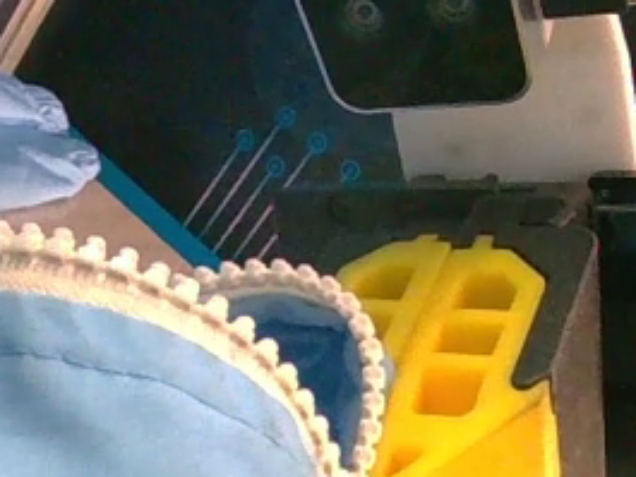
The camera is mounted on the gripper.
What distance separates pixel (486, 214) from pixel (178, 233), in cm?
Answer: approx. 69.2 centimetres
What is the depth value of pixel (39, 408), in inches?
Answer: approx. 3.2 inches
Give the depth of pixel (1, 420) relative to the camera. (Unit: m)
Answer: approx. 0.081 metres
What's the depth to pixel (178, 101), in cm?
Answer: approx. 86.8 centimetres
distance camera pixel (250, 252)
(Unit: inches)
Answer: approx. 33.3 inches
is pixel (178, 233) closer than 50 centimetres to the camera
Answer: nope
